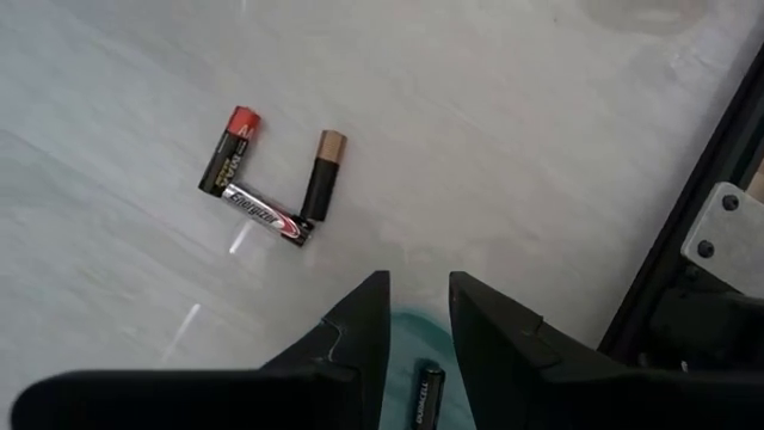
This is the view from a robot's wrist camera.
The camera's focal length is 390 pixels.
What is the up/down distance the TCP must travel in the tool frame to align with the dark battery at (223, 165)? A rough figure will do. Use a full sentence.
The up/down move of the end effector in its own frame that lines it up with the dark battery at (223, 165) is 10 millimetres up.
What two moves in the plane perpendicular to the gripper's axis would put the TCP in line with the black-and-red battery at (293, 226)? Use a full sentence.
The alignment correction needed for the black-and-red battery at (293, 226) in the tool frame is 60 millimetres left and 21 millimetres down.
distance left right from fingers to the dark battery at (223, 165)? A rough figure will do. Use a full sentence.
Seen from the wrist camera, the dark battery at (223, 165) is offset from the fingertips by 95 millimetres left.
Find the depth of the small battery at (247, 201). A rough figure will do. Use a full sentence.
Seen from the camera, the small battery at (247, 201) lies at a depth of 206 millimetres.
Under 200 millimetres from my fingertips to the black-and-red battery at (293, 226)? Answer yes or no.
Yes.
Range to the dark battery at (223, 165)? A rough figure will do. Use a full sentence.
As far as I can tell, the dark battery at (223, 165) is 202 millimetres from the camera.
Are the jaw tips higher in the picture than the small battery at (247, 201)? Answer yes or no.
No.
